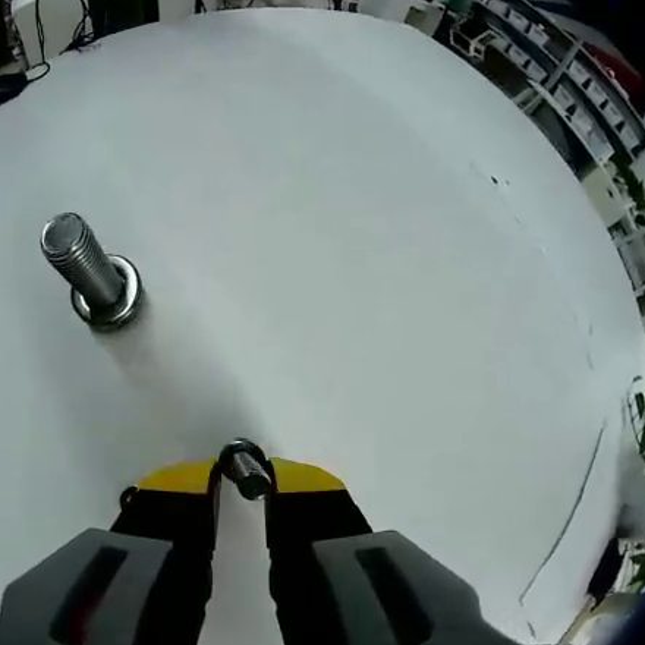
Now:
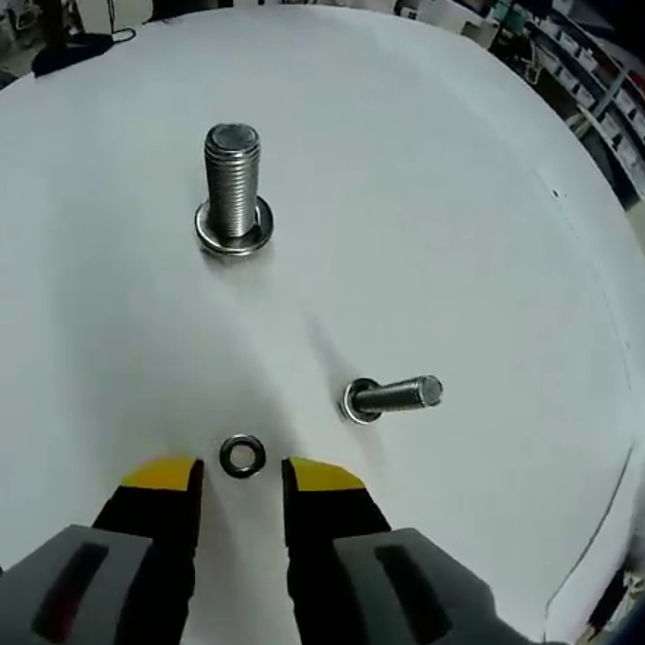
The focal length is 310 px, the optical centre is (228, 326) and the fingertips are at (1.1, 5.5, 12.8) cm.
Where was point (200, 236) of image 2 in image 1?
[78, 313]
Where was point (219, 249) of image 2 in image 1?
[95, 323]
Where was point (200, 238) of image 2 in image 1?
[78, 314]
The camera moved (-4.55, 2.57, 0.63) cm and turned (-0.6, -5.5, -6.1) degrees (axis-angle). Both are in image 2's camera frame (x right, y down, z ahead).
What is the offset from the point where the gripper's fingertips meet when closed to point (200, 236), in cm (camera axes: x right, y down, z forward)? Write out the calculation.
Same point in image 1: (78, 313)
Lens distortion: too large to triangulate
Estimated depth ≈ 13.8 cm
Right of the camera = (x - centre x) · depth / focal length = (200 - 228) · 13.8 / 310 = -1.2 cm
Down from the camera = (y - centre y) · depth / focal length = (236 - 326) · 13.8 / 310 = -4.0 cm
Offset = (right, down, depth) - fingertips = (-1.2, -4.0, 13.8) - (1.1, 5.5, 12.8) = (-2.3, -9.5, 1.0) cm
Is that point where the fingertips would close? no
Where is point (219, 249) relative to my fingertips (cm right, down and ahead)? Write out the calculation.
Same point in image 1: (95, 323)
Lens distortion: too large to triangulate
Estimated depth ≈ 13.7 cm
Right of the camera = (x - centre x) · depth / focal length = (219 - 228) · 13.7 / 310 = -0.4 cm
Down from the camera = (y - centre y) · depth / focal length = (249 - 326) · 13.7 / 310 = -3.4 cm
Offset = (right, down, depth) - fingertips = (-0.4, -3.4, 13.7) - (1.1, 5.5, 12.8) = (-1.5, -8.9, 0.9) cm
Is that point where the fingertips would close? no
